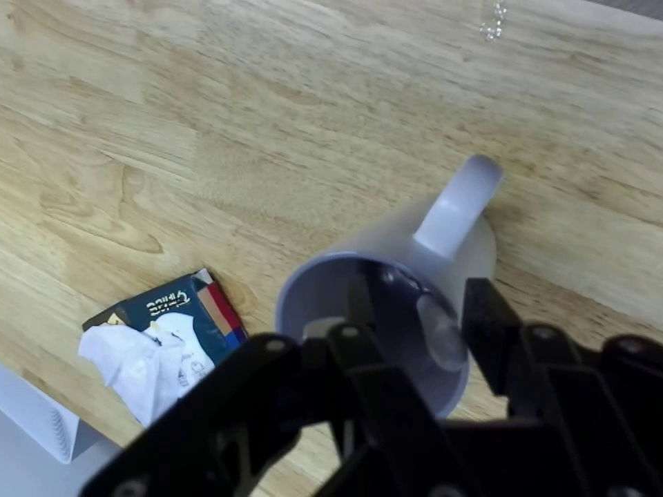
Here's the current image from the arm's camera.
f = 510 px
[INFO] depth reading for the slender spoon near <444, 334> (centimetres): 18.3
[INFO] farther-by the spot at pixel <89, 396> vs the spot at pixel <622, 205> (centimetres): 28.6
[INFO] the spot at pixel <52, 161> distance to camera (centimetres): 44.6
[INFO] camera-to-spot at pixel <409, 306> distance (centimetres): 30.6
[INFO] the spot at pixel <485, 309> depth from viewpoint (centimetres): 15.3
